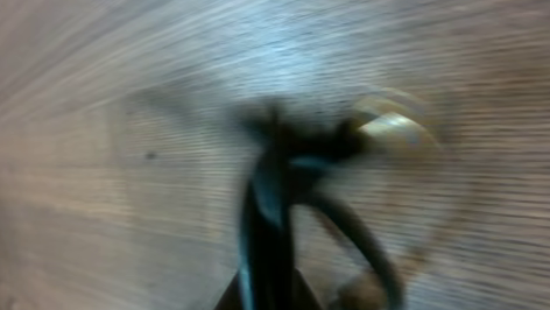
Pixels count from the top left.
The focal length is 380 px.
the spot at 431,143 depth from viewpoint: 6 in
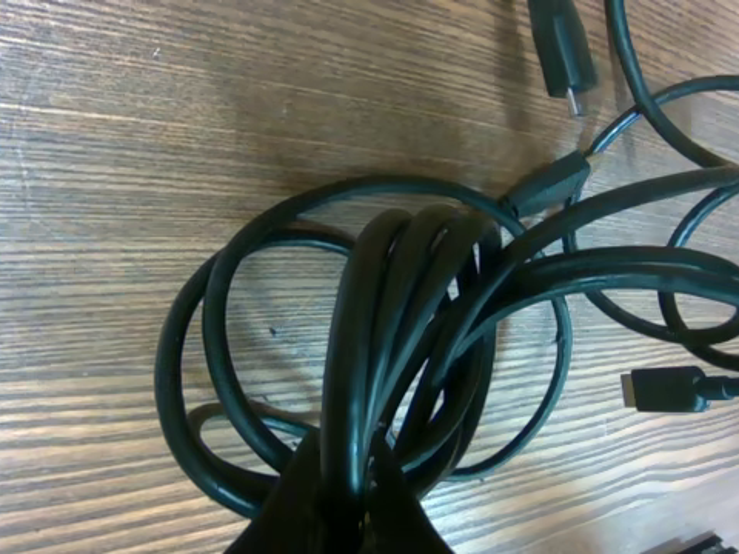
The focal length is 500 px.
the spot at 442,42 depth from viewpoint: 7 in
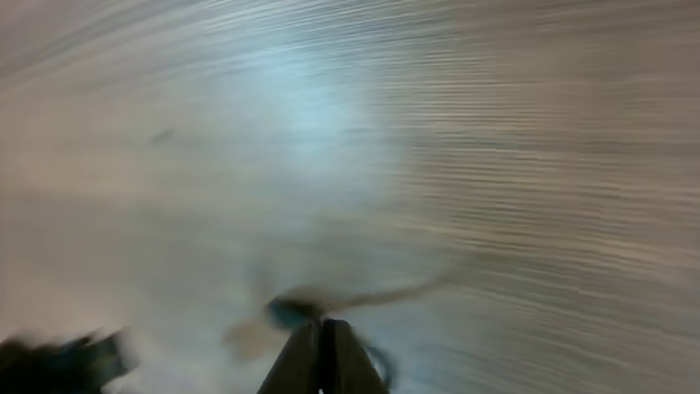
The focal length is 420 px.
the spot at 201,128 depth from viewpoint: 12 in
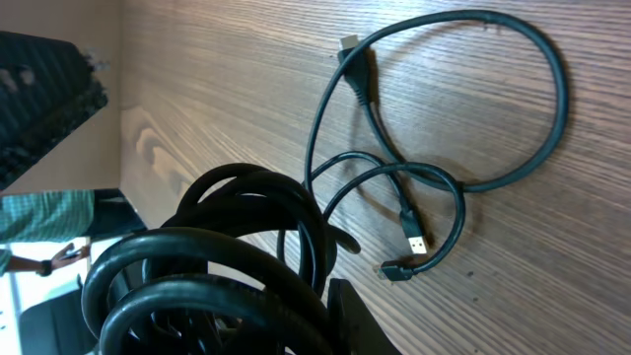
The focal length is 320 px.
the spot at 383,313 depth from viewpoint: 10 in
